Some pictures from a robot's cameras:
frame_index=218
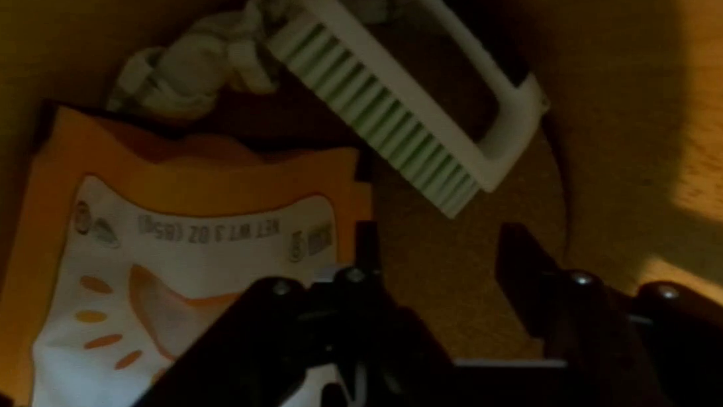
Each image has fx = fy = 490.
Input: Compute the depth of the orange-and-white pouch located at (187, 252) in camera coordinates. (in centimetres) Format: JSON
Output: {"answer_cm": 16.0}
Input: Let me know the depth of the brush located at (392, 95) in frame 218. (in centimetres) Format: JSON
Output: {"answer_cm": 17.3}
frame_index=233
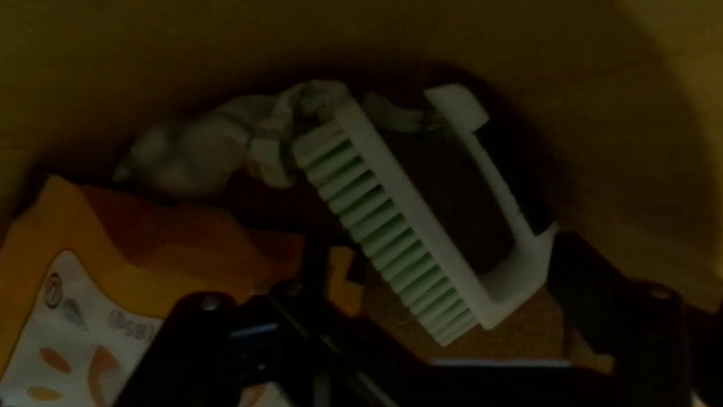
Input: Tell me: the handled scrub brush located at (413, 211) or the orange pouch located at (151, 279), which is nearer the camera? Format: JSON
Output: {"answer": "orange pouch"}
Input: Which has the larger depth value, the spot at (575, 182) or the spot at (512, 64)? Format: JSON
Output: {"answer": "spot at (575, 182)"}
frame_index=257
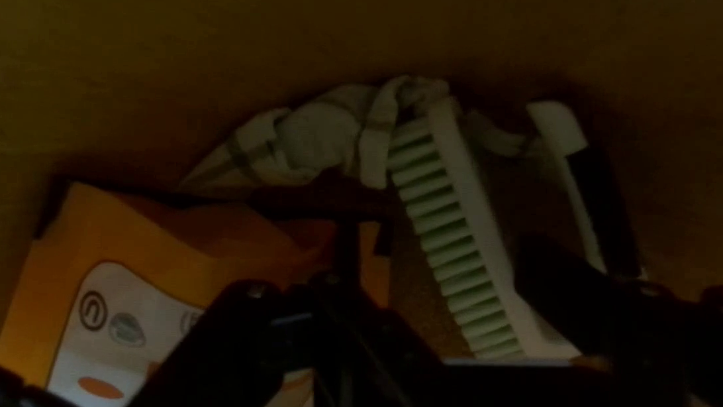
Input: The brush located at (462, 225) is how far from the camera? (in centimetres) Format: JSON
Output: {"answer_cm": 16.5}
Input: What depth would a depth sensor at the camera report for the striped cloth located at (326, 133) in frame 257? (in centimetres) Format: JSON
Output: {"answer_cm": 16.4}
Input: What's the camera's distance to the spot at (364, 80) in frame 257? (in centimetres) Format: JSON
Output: {"answer_cm": 17.3}
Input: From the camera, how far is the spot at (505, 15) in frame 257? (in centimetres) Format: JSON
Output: {"answer_cm": 12.7}
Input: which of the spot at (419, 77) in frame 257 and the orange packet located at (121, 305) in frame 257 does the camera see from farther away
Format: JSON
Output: {"answer": "spot at (419, 77) in frame 257"}
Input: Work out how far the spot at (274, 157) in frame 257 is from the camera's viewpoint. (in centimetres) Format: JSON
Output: {"answer_cm": 16.3}
